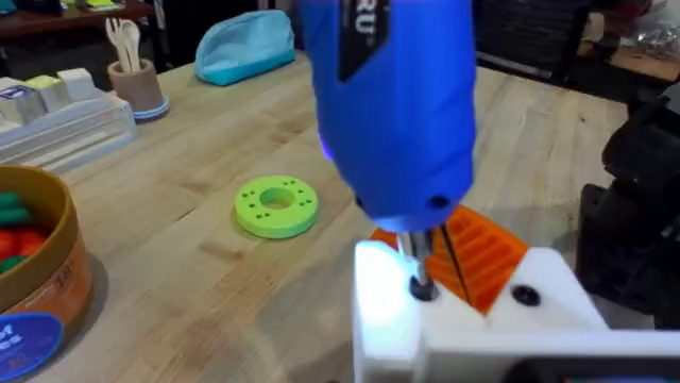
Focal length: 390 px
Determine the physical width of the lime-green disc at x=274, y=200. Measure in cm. About 8.6 centimetres.
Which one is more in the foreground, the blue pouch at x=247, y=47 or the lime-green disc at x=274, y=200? The lime-green disc, by the look of it.
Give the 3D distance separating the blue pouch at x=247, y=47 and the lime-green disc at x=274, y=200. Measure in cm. Approximately 38.5 centimetres.
